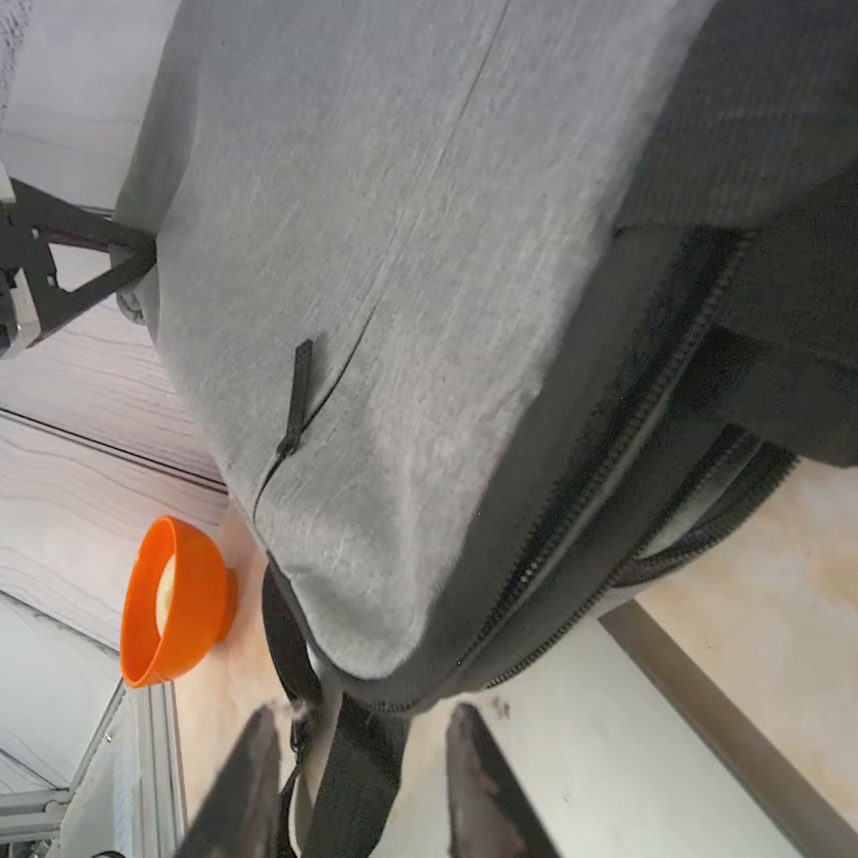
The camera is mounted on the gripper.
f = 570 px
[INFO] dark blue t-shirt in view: No
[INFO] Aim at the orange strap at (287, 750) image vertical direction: Not visible
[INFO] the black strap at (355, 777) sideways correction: Left: 0.5 cm
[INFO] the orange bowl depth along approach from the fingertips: 21.4 cm
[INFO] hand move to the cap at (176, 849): No cap in view
